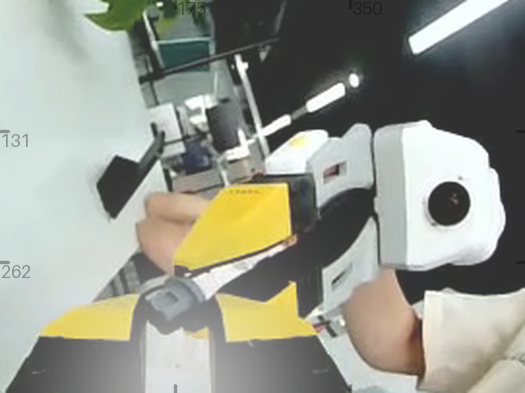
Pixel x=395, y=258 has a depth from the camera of 218 millimeters.
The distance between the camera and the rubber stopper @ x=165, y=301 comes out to 117 millimeters.
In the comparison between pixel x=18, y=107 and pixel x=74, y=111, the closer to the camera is pixel x=18, y=107.
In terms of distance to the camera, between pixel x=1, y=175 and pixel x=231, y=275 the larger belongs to pixel x=1, y=175.
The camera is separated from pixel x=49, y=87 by 513 millimeters.
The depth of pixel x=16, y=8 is 416 millimeters.
